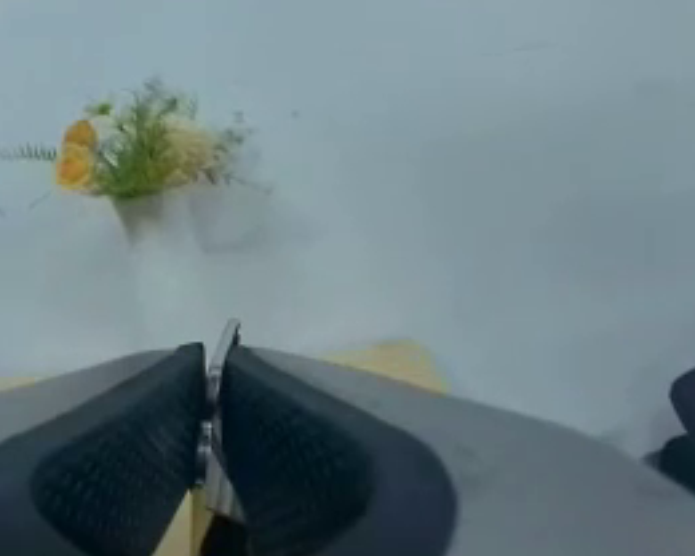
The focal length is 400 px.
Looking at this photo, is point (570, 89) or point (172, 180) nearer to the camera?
point (172, 180)

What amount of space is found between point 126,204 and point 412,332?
1.214ft

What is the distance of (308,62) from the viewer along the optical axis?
1.402 feet

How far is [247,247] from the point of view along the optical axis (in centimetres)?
48.6

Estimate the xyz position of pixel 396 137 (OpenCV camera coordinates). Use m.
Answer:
(0.063, -0.158, 0.464)

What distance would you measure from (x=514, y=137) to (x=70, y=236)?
585 mm

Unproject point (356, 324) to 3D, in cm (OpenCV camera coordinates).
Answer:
(1.2, 5.7, 52.8)

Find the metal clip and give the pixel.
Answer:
(207, 498)

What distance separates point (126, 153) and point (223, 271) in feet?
0.711

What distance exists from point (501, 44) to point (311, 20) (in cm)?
23.4

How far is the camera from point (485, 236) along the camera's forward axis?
51.1 centimetres

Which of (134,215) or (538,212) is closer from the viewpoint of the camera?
(134,215)

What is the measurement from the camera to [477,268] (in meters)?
0.522

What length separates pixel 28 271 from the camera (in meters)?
0.473

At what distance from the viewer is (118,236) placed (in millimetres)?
469

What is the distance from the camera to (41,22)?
0.364 m

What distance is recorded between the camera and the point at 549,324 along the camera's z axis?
1.825ft

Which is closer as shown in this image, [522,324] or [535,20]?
[535,20]
